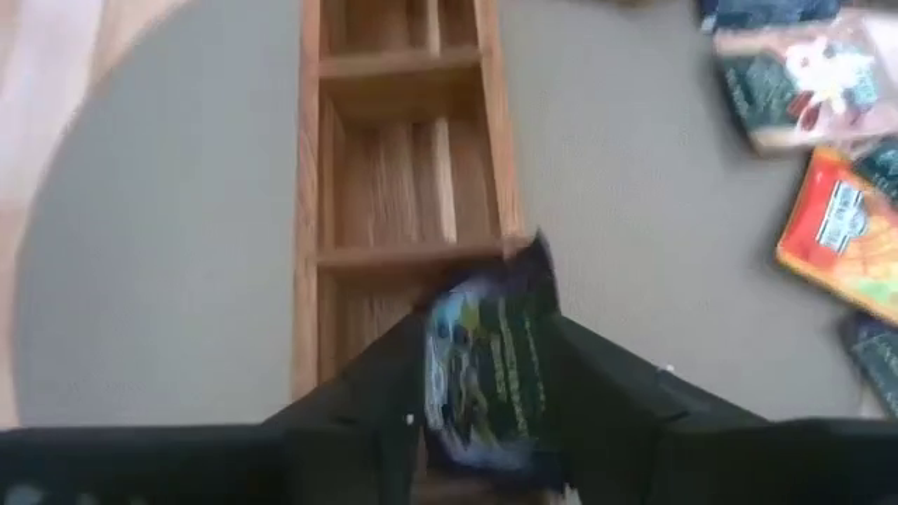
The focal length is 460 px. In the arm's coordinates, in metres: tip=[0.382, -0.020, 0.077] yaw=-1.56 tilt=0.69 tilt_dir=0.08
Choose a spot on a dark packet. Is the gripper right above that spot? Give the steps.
Dark packet: at (490, 366)
Spot straight below the gripper: (486, 345)
Error right in the picture: about 0.002 m
Error up in the picture: about -0.006 m
Picture right, in the arm's axes = (cos(yaw), sin(yaw)) = (cos(-1.56), sin(-1.56)) = (0.011, -1.000)
Picture up, in the arm's axes = (-sin(yaw), cos(yaw)) = (1.000, 0.011)
Move = error right * picture right + error up * picture up = 0.002 * (0.011, -1.000) + (-0.006) * (1.000, 0.011) = (-0.006, -0.002) m
Target = tip + move = (0.382, -0.020) + (-0.006, -0.002) = (0.376, -0.022) m
Distance to move = sqrt((-0.006)^2 + (-0.002)^2) = 0.006 m
Lined up (within 0.02 m)? 0.006 < 0.02, so yes
